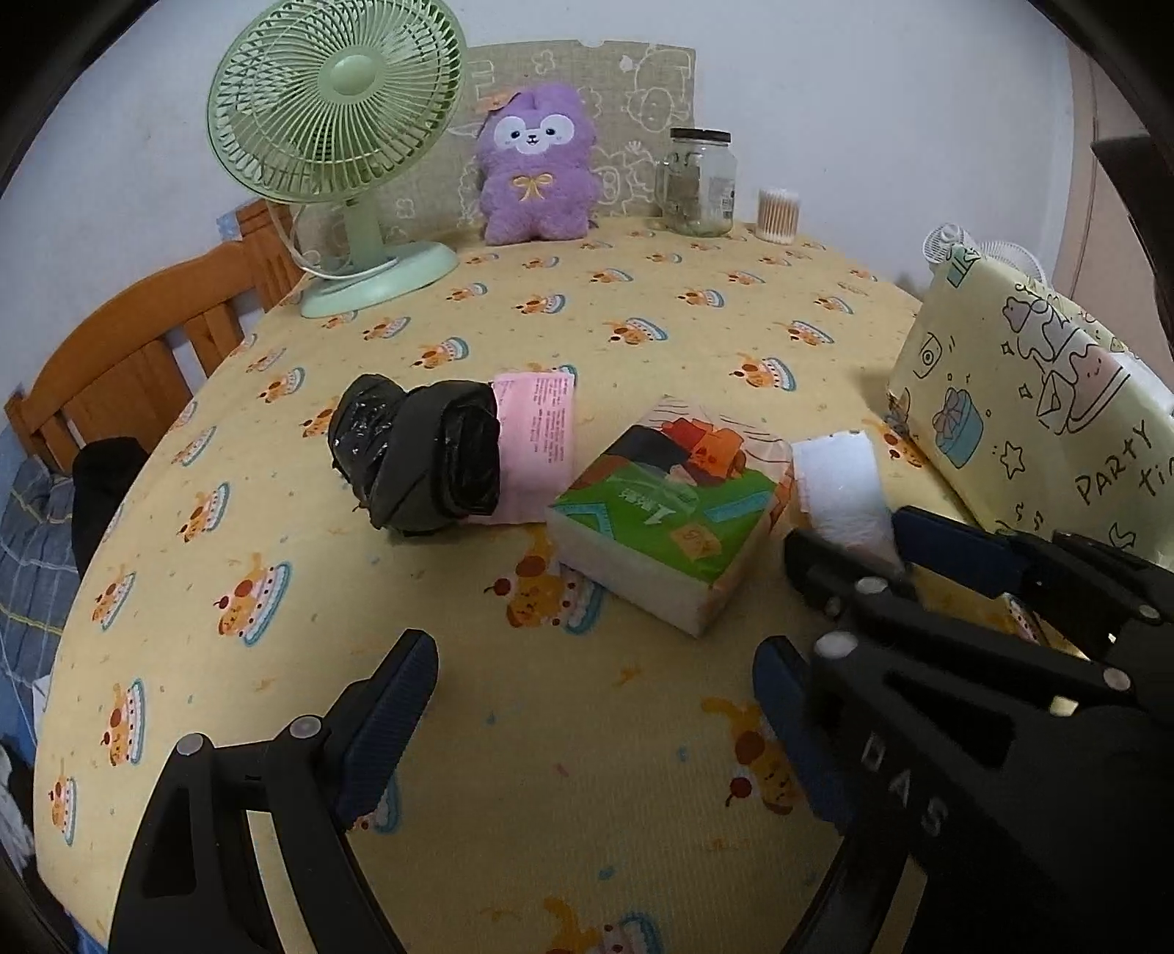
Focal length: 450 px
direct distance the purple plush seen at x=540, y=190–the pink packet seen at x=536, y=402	366 mm
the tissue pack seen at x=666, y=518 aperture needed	55 mm
